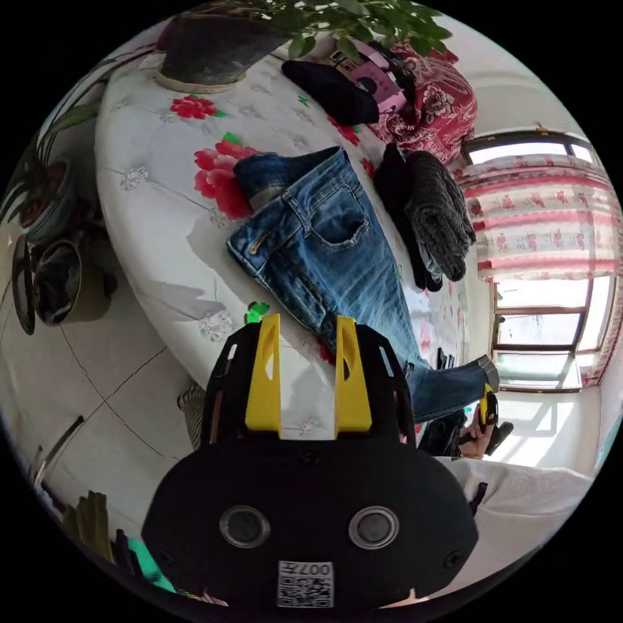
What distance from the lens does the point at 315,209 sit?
20.0cm

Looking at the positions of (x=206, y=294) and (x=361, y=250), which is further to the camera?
(x=361, y=250)

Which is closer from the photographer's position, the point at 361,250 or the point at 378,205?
the point at 361,250

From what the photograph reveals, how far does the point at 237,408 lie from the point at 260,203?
18.8cm

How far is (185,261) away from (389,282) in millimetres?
313

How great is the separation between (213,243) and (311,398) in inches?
8.61

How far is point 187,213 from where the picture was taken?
0.137 m

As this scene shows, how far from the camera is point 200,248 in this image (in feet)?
0.488

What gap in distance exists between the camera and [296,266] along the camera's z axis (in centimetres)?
18.1

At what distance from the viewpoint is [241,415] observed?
0.062 m

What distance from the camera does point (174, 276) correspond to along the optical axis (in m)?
0.135

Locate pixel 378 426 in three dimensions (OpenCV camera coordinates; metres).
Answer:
(0.025, 0.042, 0.059)

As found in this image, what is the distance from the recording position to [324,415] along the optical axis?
0.244 meters

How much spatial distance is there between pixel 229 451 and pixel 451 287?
1458 mm

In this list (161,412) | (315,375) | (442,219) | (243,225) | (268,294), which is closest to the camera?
(243,225)

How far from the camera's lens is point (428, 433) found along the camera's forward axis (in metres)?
0.675

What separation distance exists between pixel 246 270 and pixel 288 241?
54 millimetres

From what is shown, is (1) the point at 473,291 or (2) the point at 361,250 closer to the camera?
(2) the point at 361,250

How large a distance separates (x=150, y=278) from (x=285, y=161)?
0.196m

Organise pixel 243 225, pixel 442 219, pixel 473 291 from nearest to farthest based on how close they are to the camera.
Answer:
pixel 243 225 → pixel 442 219 → pixel 473 291

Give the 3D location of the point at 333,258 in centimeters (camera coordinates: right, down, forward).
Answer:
(2.6, -7.3, 22.7)

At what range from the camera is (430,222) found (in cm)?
35.7

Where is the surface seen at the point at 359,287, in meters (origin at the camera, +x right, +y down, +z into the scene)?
(0.067, -0.042, 0.259)
